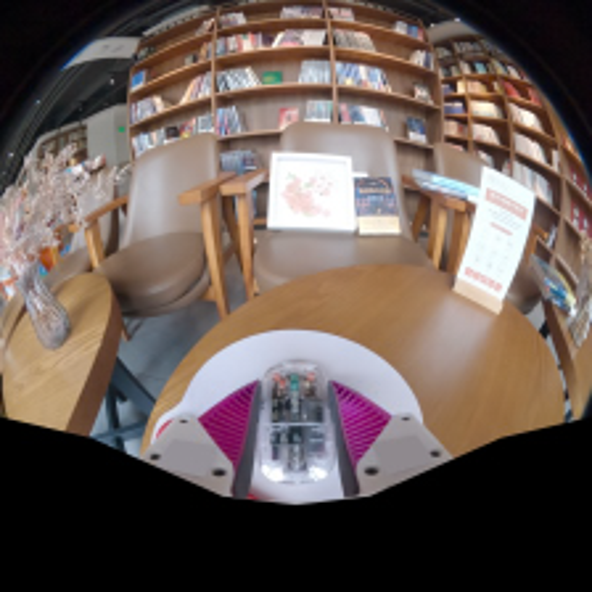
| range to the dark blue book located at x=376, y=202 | 29.2 in |
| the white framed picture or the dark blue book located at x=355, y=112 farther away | the dark blue book |
